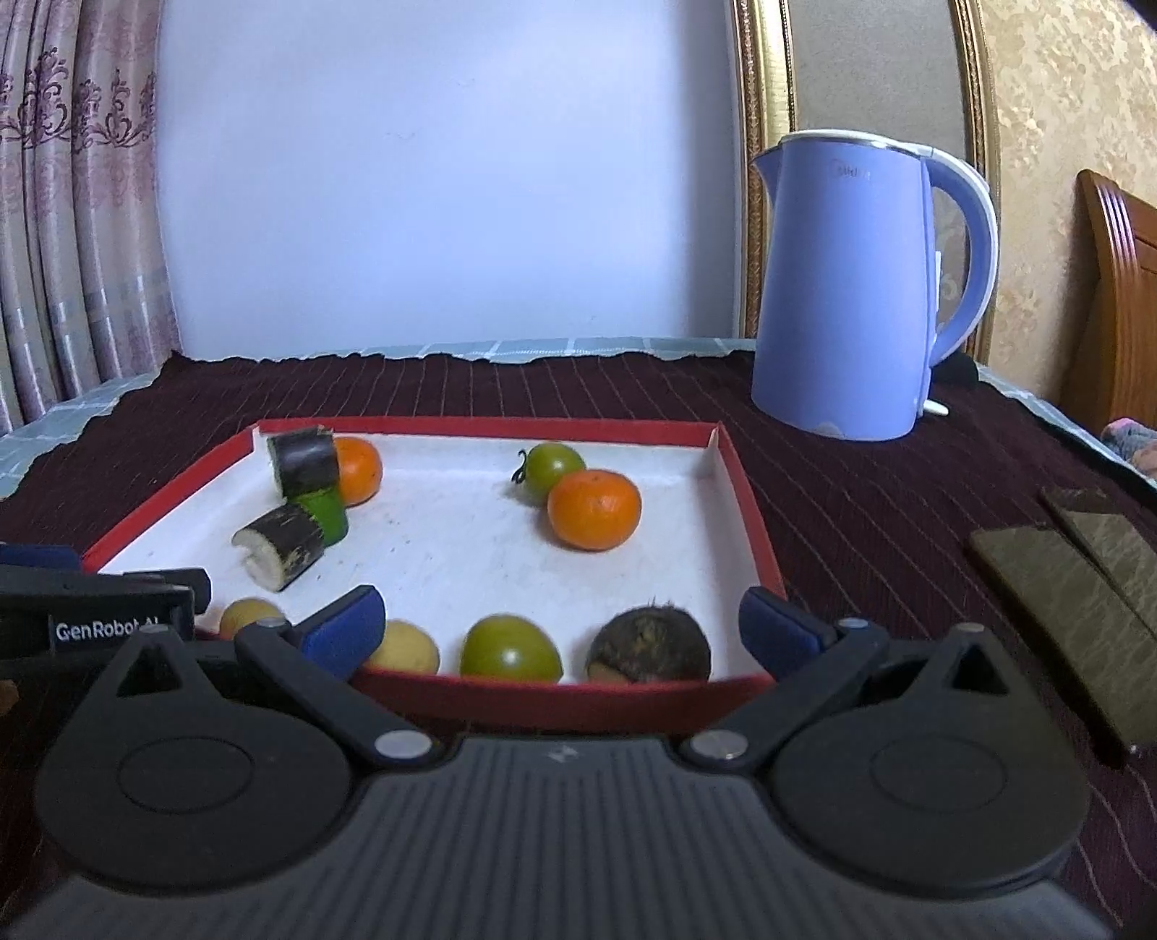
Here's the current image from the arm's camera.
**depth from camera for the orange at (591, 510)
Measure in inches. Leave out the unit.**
9.6

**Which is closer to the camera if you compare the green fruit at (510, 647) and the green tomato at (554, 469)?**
green fruit

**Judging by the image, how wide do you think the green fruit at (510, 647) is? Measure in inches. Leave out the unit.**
1.3

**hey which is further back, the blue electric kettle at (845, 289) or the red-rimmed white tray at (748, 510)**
blue electric kettle

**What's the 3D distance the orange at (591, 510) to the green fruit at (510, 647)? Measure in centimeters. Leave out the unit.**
9.3

